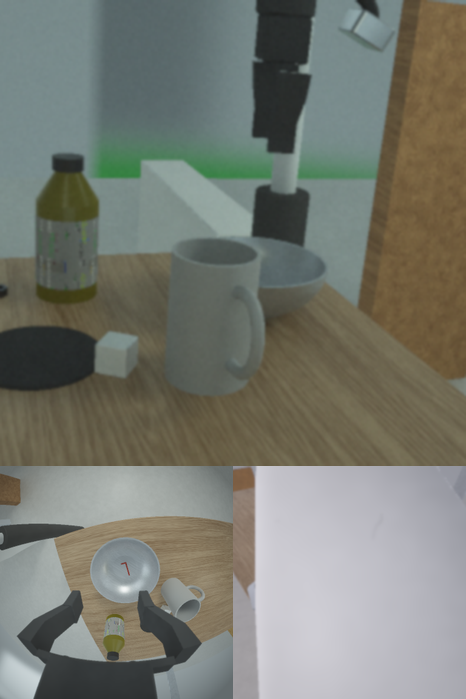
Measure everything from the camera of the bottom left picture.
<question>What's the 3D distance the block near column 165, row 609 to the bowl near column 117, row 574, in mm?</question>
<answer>Roughly 176 millimeters.</answer>
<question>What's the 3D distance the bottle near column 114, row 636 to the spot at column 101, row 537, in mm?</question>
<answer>Roughly 245 millimeters.</answer>
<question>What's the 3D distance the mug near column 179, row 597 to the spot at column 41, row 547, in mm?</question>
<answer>Roughly 1483 millimeters.</answer>
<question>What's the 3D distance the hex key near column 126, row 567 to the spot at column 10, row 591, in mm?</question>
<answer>Roughly 2389 millimeters.</answer>
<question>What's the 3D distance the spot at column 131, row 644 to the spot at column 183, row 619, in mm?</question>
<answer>Roughly 276 millimeters.</answer>
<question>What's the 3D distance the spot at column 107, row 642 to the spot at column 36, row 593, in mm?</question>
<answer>Roughly 1694 millimeters.</answer>
